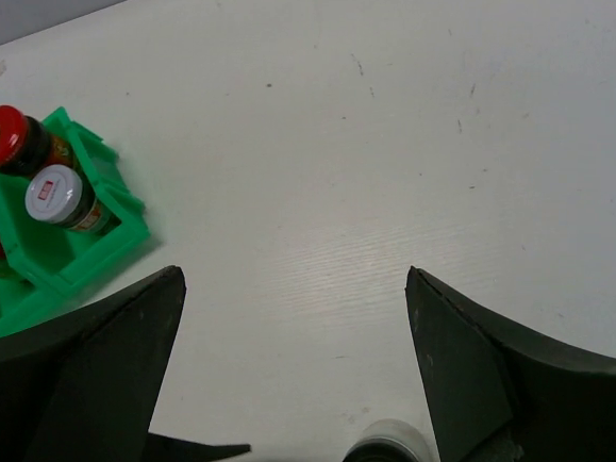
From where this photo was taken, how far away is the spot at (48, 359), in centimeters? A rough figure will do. 7cm
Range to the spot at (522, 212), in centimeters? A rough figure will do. 39cm
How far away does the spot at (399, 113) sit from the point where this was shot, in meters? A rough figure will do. 0.45m
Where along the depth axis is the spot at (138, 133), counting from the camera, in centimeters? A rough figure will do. 54cm
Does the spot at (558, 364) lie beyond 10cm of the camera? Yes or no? no
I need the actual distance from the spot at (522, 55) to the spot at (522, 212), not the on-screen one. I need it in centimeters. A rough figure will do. 17cm
